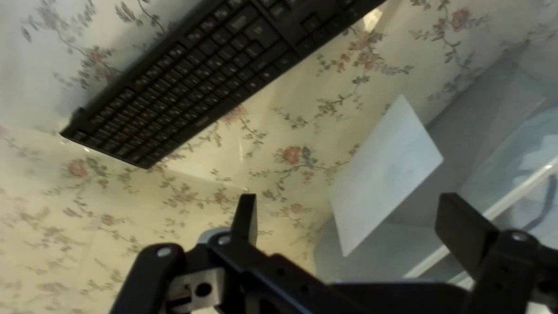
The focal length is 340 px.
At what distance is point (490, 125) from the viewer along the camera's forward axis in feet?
1.355

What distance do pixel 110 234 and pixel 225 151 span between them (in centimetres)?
29.9

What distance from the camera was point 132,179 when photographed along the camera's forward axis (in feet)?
1.846

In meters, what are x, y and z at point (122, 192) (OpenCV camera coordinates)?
(-0.265, 0.060, 0.578)

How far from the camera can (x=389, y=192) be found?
327 millimetres

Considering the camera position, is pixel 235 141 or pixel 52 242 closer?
pixel 235 141

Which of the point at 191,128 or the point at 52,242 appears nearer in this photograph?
the point at 191,128

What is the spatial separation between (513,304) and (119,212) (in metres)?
0.631

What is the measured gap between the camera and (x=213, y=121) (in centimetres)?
47.7

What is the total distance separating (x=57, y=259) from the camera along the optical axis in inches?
26.44

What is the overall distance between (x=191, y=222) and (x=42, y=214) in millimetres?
254

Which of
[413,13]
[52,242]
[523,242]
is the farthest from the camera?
[52,242]

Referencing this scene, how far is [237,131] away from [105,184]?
24.6cm

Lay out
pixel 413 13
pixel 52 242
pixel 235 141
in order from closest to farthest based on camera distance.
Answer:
1. pixel 413 13
2. pixel 235 141
3. pixel 52 242

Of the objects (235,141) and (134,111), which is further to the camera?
(235,141)

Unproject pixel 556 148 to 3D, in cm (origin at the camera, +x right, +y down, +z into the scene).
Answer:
(25.1, -0.8, 30.0)

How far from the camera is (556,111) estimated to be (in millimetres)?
345

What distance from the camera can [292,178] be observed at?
22.57 inches

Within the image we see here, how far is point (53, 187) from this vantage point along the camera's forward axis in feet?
1.838

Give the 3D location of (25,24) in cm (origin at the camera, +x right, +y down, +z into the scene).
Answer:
(-29.3, -15.4, 40.1)

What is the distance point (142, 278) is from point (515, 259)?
0.348 ft

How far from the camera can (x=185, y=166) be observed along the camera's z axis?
21.71 inches

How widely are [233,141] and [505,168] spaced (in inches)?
14.00
